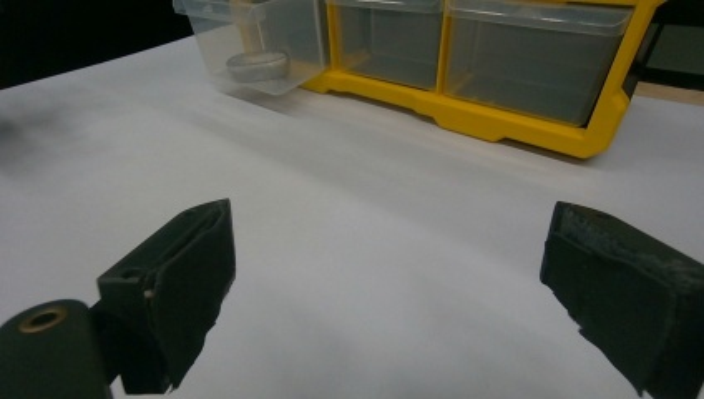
Q1. Looking at this photo, is the spot at (450,226) or the disc at (258,64) farther from where the picture was taken? Tell me briefly.
A1. Farther: the disc at (258,64)

Q2. Looking at this photo, is the spot at (224,127) or the spot at (386,150) farther from where the picture was taken? Tell me briefly.
A2. Farther: the spot at (224,127)

Q3. Looking at this photo, is the drawer at (248,42) or the spot at (166,215) farther from where the picture was taken? Tell me briefly.
A3. Farther: the drawer at (248,42)

